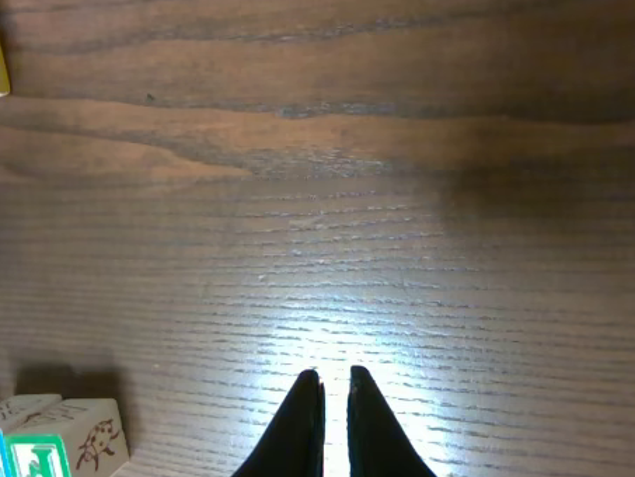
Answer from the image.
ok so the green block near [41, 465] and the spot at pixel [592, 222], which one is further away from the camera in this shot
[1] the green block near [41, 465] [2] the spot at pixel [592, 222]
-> 1
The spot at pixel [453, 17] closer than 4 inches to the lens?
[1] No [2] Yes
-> 1
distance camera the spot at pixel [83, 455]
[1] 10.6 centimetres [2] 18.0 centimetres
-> 2
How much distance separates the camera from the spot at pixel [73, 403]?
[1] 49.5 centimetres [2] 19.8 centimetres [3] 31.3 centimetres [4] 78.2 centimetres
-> 2
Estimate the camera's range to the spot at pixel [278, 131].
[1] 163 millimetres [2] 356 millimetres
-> 1
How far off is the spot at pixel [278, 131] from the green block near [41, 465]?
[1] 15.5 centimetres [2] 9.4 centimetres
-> 1
